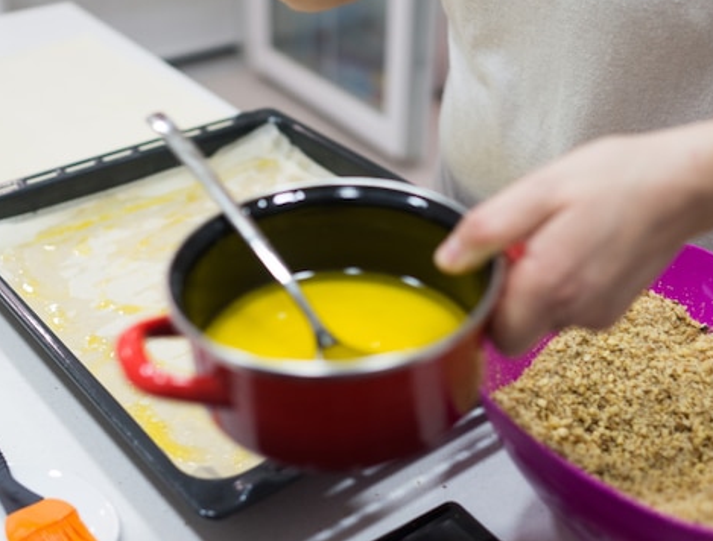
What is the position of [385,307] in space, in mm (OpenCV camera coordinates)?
(16, 21, 568)

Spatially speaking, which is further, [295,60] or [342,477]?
[295,60]

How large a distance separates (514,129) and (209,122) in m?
0.47

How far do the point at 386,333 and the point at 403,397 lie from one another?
0.07 m

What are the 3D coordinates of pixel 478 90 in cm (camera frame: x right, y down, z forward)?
(13, -19, 103)

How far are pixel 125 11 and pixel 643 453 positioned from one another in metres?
2.77

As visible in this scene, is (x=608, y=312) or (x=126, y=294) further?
(x=126, y=294)

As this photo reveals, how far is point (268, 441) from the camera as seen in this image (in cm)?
51

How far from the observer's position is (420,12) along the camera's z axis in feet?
8.55

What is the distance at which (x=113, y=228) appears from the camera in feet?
3.65

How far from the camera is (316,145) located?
3.96ft

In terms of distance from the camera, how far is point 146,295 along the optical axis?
1.02m

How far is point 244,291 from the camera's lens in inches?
22.1

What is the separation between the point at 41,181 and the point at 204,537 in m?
0.53

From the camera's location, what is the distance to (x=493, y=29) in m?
0.97

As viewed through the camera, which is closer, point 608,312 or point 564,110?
point 608,312

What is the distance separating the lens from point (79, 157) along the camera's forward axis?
4.08 feet

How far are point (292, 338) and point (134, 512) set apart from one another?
0.92 ft

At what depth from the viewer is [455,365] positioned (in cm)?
48

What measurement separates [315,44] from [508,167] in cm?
221

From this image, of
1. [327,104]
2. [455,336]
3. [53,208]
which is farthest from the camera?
[327,104]

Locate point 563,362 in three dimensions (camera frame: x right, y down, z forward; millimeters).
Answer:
(151, 67, 726)

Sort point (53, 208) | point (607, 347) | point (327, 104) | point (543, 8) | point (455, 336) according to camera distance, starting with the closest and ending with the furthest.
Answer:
point (455, 336)
point (607, 347)
point (543, 8)
point (53, 208)
point (327, 104)
